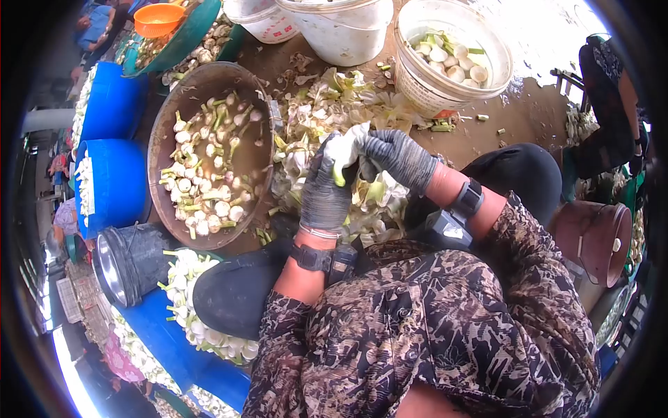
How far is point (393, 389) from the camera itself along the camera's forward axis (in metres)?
0.135

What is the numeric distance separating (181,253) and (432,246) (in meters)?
0.794

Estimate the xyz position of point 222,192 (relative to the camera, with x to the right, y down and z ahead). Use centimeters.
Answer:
(-39.6, -7.1, 67.5)

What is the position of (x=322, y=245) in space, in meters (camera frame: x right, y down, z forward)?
(-0.020, 0.051, 0.334)

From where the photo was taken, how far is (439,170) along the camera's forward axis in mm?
252

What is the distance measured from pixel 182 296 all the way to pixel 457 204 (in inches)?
35.67

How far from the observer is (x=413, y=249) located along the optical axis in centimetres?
33.7

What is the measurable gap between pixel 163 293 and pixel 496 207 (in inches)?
41.63

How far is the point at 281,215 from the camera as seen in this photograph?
27.51 inches

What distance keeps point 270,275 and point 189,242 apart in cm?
44.8

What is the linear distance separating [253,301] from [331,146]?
30.2 centimetres

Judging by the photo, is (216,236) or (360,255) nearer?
(360,255)

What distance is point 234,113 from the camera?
2.065 feet

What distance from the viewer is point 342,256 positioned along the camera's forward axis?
1.033 ft

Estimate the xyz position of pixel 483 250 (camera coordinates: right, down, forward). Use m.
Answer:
(0.211, 0.053, 0.250)

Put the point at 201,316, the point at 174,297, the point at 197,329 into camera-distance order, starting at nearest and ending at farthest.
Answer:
the point at 201,316 → the point at 197,329 → the point at 174,297

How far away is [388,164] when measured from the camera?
26.1cm

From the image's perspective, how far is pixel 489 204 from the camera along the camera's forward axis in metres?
0.232

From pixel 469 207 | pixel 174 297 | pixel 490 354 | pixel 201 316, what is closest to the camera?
pixel 490 354

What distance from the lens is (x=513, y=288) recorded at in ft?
0.628

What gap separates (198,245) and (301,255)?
515 millimetres

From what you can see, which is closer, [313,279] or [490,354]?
[490,354]
